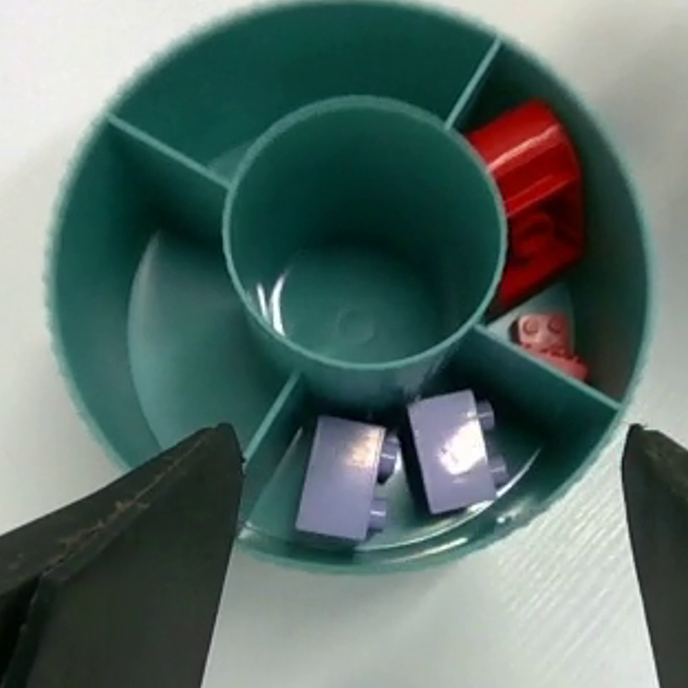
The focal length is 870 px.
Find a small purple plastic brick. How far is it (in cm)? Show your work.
Pixel: (353, 461)
Edges: (336, 541), (361, 425)
Span in pixels = √((361 − 336)² + (541 − 425)²) = 119 px
True span ≈ 3.3 cm
Depth = focal length × true span ÷ span in pixels = 870 × 3.3 ÷ 119 = 24.1 cm
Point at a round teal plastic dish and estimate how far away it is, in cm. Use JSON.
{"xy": [250, 192], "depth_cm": 19.7}
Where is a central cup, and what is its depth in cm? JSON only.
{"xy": [362, 215], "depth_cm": 25.9}
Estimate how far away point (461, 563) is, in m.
0.293
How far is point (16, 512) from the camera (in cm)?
27.7
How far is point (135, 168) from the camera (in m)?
0.231
